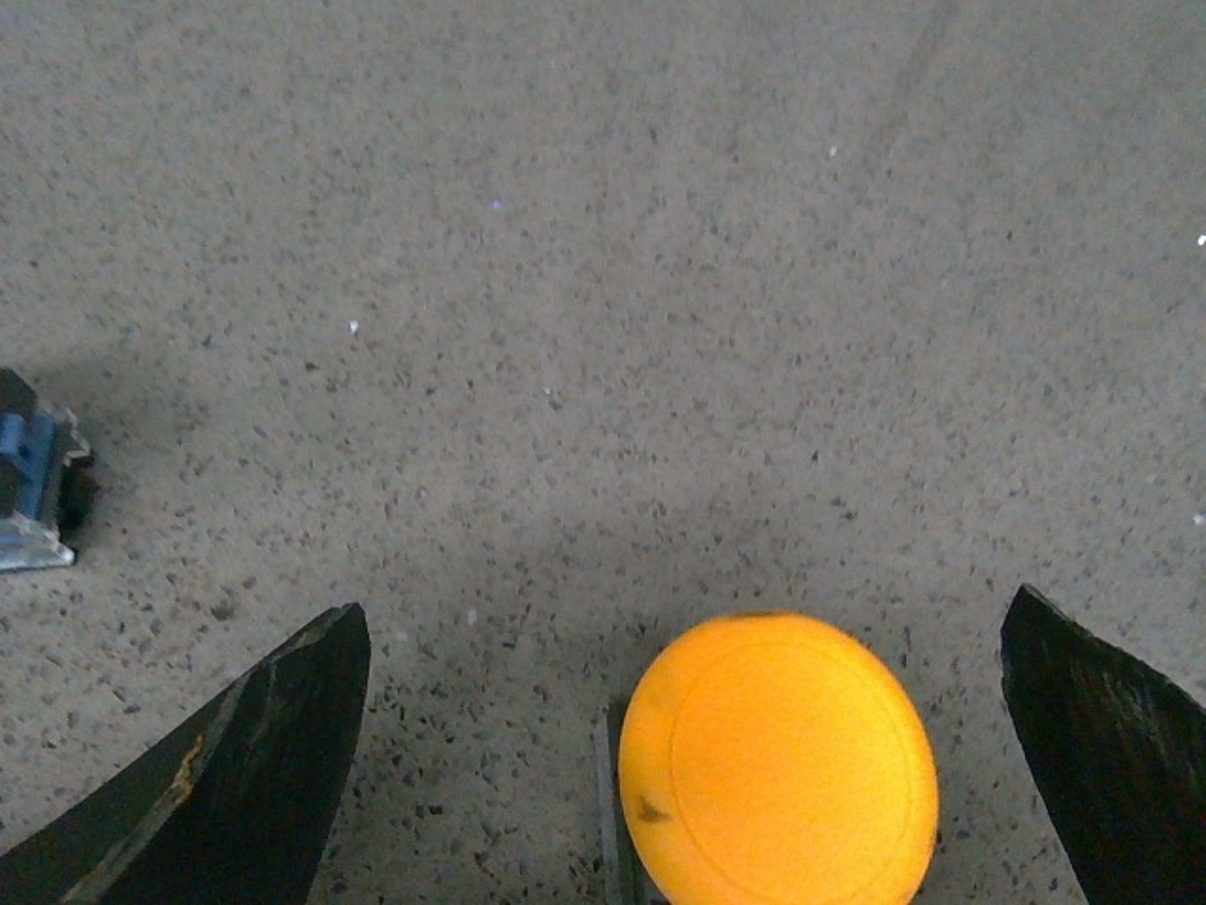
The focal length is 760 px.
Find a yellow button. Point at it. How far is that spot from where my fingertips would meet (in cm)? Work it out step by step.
Where the fingertips would meet: pixel (678, 600), depth ≈ 10.2 cm
Yellow button: pixel (781, 781), depth ≈ 8.7 cm
Forward = object depth - fingertip depth = 8.7 - 10.2 = -1.5 cm
Right of the fingertips ≈ 1.0 cm
Down from the fingertips ≈ 1.8 cm
Total distance = √(forward² + right² + down²) = √((-1.5)² + 1.0² + 1.8²) = 2.5 cm
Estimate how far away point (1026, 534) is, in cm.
19.7
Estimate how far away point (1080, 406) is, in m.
0.22
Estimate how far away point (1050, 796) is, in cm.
8.8
